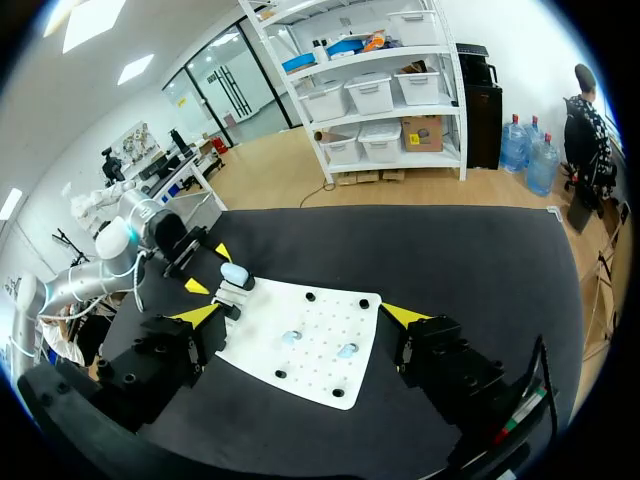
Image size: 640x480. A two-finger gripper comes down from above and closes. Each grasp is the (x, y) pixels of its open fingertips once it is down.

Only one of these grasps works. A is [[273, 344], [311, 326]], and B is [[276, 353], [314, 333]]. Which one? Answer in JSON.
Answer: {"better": "A", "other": "slips"}

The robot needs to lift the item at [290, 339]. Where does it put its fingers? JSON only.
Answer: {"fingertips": [[290, 327], [295, 347]]}

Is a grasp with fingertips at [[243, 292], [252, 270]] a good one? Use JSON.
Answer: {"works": true}

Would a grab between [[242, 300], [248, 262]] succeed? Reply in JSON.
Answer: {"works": true}

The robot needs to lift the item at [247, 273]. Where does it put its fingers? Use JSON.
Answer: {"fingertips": [[232, 294], [246, 266]]}

